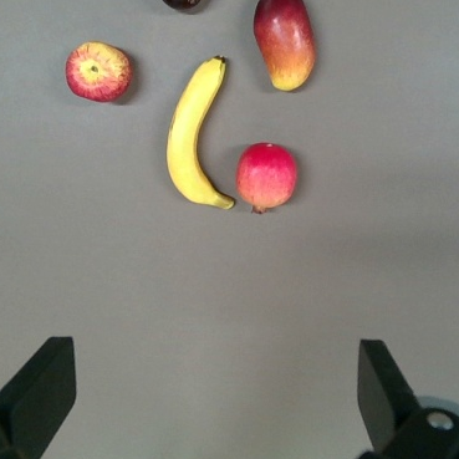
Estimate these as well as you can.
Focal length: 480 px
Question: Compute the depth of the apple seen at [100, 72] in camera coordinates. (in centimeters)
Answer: 55.8 cm

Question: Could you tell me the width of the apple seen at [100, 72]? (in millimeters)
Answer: 75 mm

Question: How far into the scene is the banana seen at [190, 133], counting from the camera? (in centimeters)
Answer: 59.1 cm

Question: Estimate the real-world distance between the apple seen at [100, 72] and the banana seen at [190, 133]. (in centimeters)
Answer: 12.7 cm

